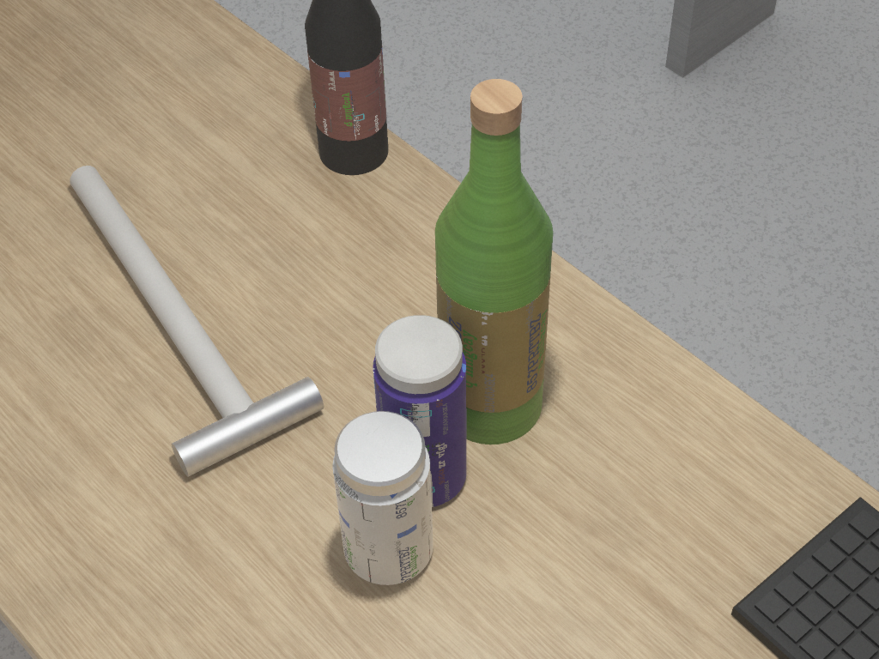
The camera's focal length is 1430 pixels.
Estimate the distance from the camera to the bottle at (496, 272). (in cm) -> 89.2 cm from the camera.
Between the hammer at (194, 344) and the jar at (427, 393), what's closest to the camera? -> It looks like the jar is nearer.
Would point (165, 315) be farther from the viewpoint than point (372, 535)? Write 1 for yes and 0 for no. -> 1
